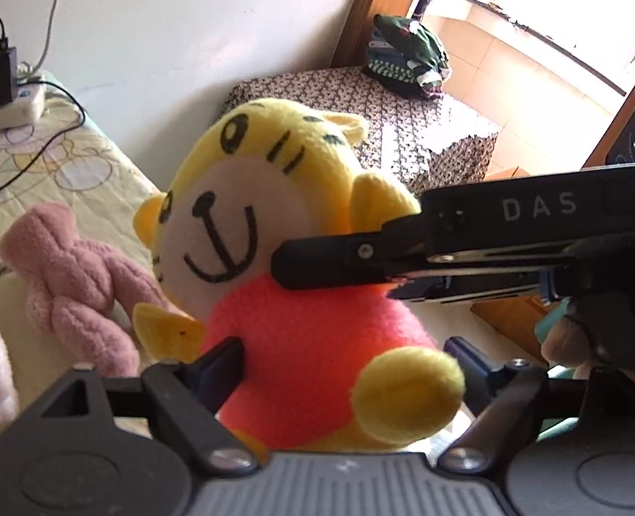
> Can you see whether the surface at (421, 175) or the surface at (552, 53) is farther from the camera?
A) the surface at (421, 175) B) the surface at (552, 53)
B
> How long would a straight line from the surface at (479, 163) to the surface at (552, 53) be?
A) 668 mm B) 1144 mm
B
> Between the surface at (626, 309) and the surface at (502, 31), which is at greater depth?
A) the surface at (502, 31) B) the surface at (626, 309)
A
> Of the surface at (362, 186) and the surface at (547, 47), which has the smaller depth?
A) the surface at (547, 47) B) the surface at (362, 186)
B
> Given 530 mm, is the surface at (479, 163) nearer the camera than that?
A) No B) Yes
A
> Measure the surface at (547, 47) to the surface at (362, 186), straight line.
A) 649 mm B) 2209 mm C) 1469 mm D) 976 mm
B
